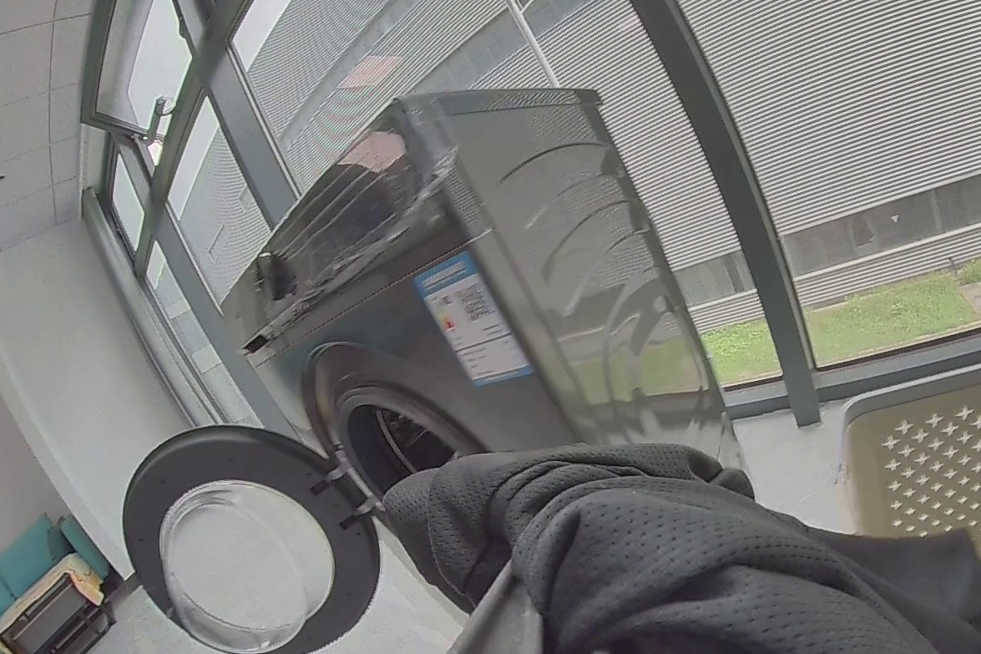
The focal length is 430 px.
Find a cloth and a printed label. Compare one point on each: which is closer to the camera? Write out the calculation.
Cloth: at (649, 535), depth ≈ 7.2 cm
Printed label: at (477, 330), depth ≈ 34.3 cm
Compare the depths: 7.2 < 34.3
Closer: cloth
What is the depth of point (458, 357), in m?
0.369
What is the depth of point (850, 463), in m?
0.456
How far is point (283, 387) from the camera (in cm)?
60.7
